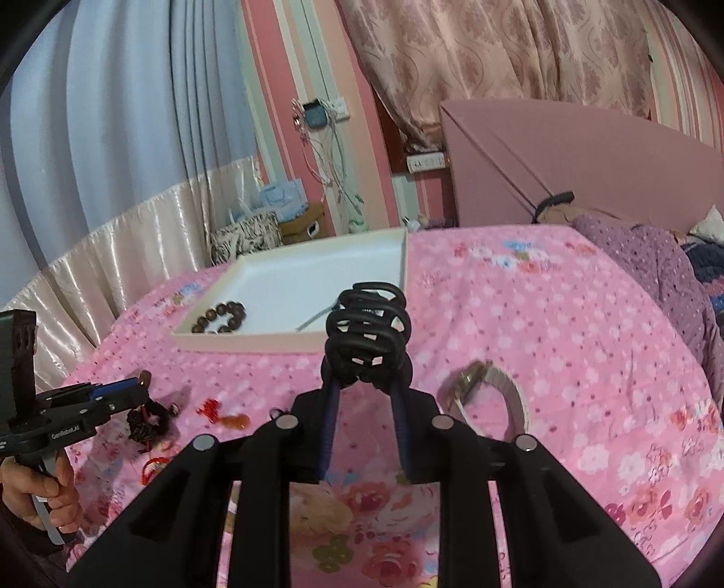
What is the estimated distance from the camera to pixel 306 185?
1111mm

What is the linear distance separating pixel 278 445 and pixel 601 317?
31.7 cm

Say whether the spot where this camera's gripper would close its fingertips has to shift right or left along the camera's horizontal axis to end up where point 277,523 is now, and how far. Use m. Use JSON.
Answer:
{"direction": "left", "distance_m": 0.019}

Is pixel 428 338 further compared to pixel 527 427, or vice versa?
pixel 428 338

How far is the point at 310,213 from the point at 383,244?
2.202 feet

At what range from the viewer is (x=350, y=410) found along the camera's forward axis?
222mm

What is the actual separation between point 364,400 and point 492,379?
10.9 centimetres

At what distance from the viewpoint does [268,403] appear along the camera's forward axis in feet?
0.80

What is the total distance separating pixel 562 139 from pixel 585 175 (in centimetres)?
16.2

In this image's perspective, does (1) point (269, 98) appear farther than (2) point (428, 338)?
Yes

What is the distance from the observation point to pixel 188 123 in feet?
1.95

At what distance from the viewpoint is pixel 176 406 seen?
0.25m

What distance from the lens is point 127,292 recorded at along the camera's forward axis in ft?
1.80

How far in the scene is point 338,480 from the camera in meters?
0.17

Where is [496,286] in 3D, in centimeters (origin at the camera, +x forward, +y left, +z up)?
(30.1, -15.6, 1.3)

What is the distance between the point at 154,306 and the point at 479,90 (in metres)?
1.22

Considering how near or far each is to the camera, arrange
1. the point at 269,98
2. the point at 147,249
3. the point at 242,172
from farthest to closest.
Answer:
the point at 242,172, the point at 269,98, the point at 147,249

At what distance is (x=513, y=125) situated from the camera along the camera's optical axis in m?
0.74

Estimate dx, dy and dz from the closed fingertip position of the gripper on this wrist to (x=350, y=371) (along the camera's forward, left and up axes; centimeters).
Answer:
(-1.6, 0.6, 0.5)

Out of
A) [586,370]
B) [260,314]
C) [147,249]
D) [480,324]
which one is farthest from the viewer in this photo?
[147,249]

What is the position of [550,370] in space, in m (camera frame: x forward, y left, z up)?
(0.194, -0.160, -0.063)

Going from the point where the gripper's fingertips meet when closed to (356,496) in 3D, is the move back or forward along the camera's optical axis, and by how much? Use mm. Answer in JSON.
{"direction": "forward", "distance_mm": 26}

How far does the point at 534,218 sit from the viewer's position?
848mm

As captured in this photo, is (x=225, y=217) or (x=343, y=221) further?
(x=343, y=221)

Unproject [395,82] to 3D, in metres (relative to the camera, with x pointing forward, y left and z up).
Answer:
(0.761, -0.114, 0.750)

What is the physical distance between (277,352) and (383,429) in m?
0.16

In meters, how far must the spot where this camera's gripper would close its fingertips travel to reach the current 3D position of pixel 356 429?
0.10
